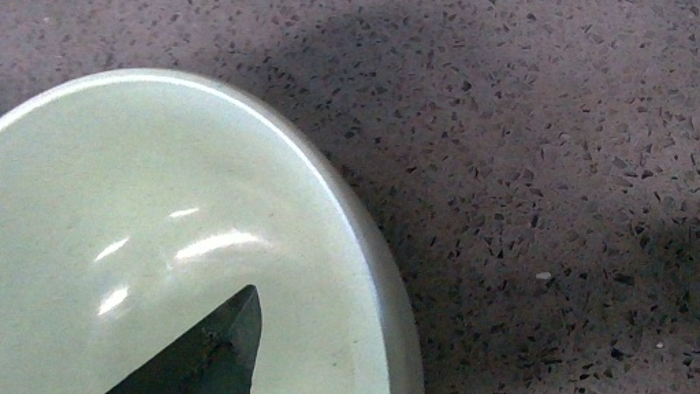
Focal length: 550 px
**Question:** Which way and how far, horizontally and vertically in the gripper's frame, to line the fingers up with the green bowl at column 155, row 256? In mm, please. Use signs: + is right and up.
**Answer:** [-83, -24]

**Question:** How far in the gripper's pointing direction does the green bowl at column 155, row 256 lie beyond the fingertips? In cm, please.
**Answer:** 4.3

